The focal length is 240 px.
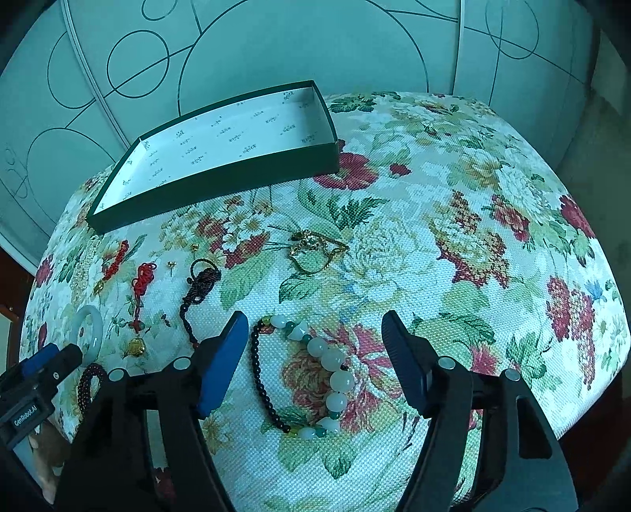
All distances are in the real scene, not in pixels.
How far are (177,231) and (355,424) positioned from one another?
0.732 feet

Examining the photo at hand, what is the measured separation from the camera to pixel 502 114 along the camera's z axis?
0.416m

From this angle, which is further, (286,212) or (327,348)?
(286,212)

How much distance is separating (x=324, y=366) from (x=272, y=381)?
0.114 feet

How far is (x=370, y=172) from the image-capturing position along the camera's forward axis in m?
0.220

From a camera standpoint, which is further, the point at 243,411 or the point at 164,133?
the point at 164,133

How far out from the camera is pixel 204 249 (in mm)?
195

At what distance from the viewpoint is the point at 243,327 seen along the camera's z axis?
109 mm

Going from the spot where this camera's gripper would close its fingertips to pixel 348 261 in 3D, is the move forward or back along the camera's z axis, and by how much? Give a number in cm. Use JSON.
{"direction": "forward", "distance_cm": 4.2}

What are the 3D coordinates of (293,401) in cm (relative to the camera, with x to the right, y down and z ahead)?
(-1.3, 8.7, 12.4)

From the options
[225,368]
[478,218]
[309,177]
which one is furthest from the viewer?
[309,177]

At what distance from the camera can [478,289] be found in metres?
0.145

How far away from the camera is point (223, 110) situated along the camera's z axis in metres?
0.325

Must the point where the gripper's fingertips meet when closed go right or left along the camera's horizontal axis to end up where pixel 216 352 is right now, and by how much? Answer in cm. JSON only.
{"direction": "left", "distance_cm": 3.8}

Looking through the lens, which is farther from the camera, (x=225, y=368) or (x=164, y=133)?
(x=164, y=133)

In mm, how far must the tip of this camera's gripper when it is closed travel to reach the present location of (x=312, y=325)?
22

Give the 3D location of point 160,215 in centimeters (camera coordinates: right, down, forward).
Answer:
(-17.5, -4.3, 23.2)

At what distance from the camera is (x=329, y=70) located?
0.339 m

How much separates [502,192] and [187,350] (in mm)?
316

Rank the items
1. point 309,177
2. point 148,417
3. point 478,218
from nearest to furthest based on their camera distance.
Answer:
point 148,417 < point 478,218 < point 309,177

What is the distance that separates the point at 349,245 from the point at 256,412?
132 mm

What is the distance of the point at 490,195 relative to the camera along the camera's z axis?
7.55 inches

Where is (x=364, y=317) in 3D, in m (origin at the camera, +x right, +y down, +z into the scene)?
(0.031, 0.040, 0.148)

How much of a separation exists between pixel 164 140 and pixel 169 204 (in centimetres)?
22.1

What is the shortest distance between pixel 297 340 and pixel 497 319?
0.138 metres

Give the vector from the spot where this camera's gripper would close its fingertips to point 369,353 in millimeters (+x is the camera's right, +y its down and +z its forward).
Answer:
(31, 23, 6)

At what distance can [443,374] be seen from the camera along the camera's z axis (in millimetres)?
66
